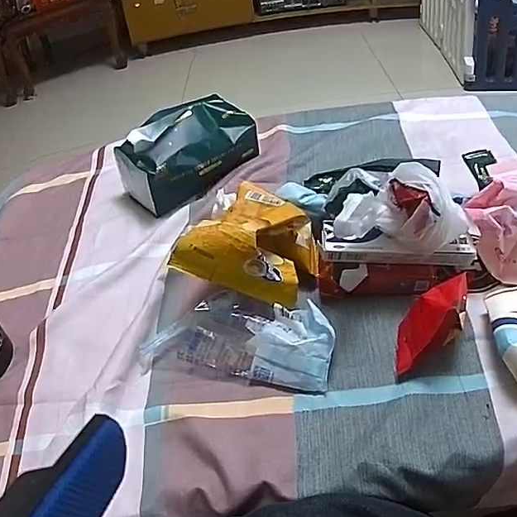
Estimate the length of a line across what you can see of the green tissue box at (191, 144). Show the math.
Real size: about 17.3 cm
Endpoints: (126, 194), (240, 108)
Size in the image = sqrt((240 - 126)^2 + (194 - 108)^2) = 143 px
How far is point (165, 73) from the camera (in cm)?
210.3
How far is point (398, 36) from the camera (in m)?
2.188
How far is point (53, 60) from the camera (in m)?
2.439
